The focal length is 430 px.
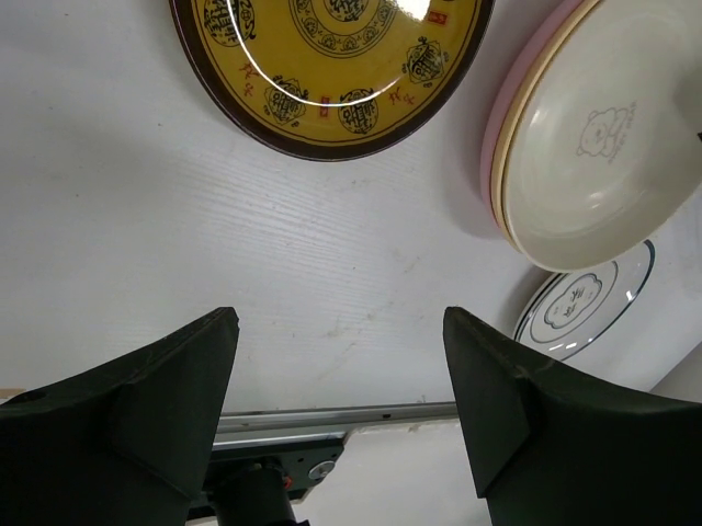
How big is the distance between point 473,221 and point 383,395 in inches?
7.81

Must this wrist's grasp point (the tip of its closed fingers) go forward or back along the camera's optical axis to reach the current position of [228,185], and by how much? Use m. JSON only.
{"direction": "forward", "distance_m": 0.076}

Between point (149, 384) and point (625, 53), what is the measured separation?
321 millimetres

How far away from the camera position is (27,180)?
18.5 centimetres

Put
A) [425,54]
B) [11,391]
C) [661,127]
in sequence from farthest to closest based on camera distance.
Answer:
[661,127], [11,391], [425,54]

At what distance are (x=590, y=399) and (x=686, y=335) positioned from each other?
881 mm

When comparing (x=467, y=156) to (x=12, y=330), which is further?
(x=467, y=156)

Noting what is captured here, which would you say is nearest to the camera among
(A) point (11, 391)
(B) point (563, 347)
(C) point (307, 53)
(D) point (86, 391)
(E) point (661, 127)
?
(D) point (86, 391)

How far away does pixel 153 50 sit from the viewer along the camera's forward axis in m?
0.176

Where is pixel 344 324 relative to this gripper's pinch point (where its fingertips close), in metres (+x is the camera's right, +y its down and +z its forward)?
(-0.001, 0.027, 0.185)

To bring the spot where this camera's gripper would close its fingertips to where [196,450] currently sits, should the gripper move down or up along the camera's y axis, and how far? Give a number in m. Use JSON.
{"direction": "down", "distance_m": 0.031}

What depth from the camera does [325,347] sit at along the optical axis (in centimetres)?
34.2

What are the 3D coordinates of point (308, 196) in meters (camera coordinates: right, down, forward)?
(-0.026, -0.042, 0.250)

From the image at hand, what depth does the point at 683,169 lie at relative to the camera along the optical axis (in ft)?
1.081

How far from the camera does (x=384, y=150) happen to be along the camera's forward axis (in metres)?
0.252

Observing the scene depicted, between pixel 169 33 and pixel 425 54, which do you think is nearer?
pixel 169 33

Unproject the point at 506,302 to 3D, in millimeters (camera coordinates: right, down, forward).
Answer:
(149, 33, 419)

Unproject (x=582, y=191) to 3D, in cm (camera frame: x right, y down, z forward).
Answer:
(18.0, -6.1, 33.5)

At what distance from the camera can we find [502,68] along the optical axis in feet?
0.830

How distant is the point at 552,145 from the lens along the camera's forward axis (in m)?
0.290

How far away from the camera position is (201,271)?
250mm

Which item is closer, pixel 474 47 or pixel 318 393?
pixel 474 47

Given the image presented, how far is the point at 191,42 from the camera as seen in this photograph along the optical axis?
0.168 meters

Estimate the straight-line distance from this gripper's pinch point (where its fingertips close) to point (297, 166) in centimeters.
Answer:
11.6

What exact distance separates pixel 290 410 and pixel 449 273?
0.590 ft

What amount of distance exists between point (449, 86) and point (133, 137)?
0.159 metres

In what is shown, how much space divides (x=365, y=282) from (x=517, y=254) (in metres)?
0.150
